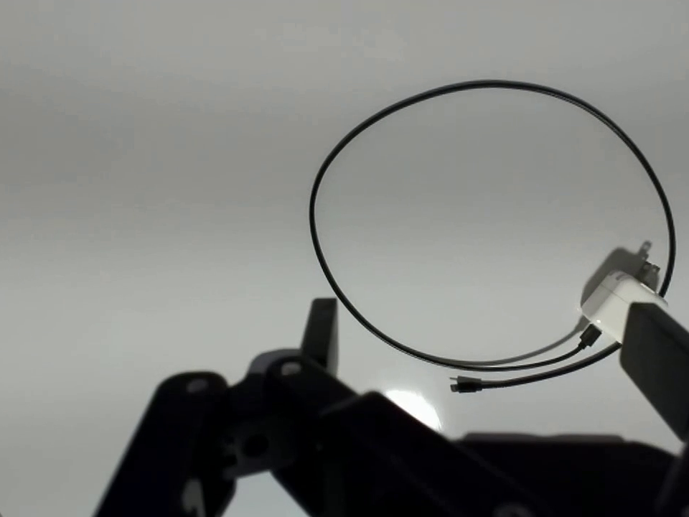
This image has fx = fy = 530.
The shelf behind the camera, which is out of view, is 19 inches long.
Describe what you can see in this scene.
A thin black cable lies in a big loop on a plain, pale surface, next to a white plug-in charger. Dark gripper parts fill much of the bottom of the view, and a bright reflection shows on the surface between them.
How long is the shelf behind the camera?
The shelf behind the camera is 19 inches long.
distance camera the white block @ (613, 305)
The depth is 38.0 cm.
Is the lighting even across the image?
No, there is a bright glare spot near the bottom and the rest looks dim and grey.
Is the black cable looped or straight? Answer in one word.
Looped
